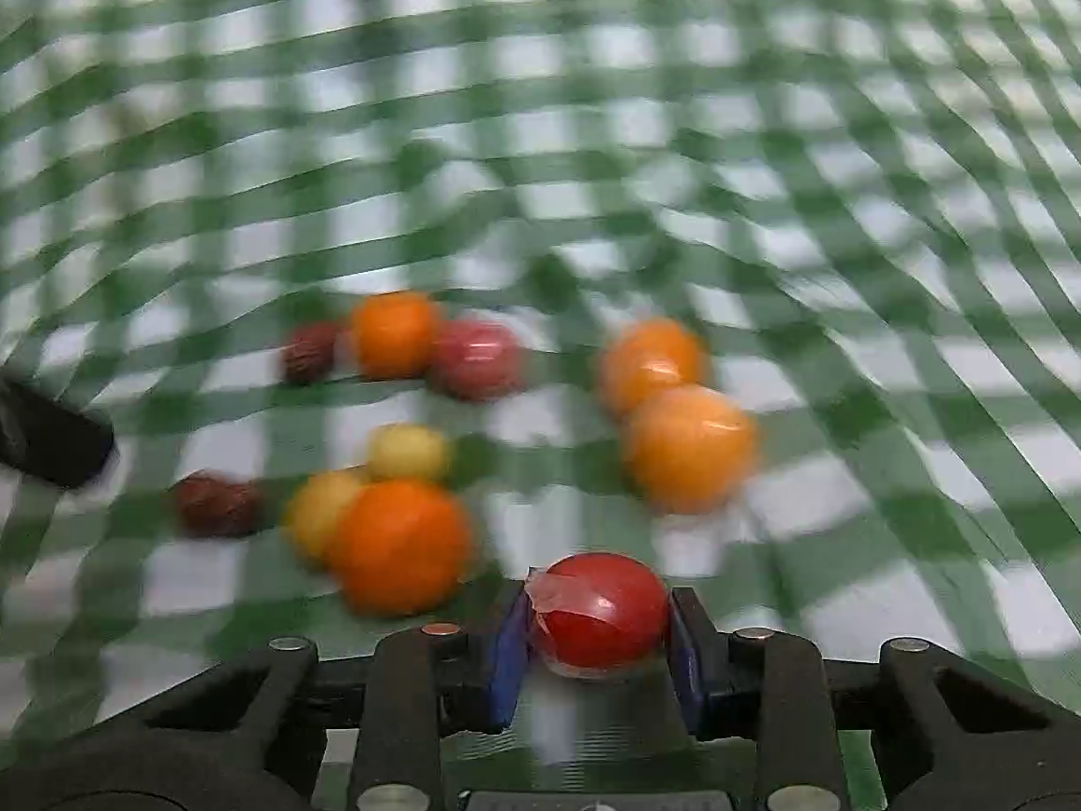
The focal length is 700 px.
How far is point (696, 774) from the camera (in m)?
0.134
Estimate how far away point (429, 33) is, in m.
0.374
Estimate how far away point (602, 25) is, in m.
0.388
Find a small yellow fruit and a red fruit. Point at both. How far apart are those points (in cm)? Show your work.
Small yellow fruit: pixel (314, 513), depth ≈ 18.2 cm
Red fruit: pixel (598, 605), depth ≈ 12.8 cm
Difference across the image ≈ 8.0 cm
Depth difference = 18.2 - 12.8 = 5.4 cm
Total distance = sqrt(difference across the image^2 + depth difference^2) = sqrt(8.0^2 + 5.4^2) = 9.7 cm
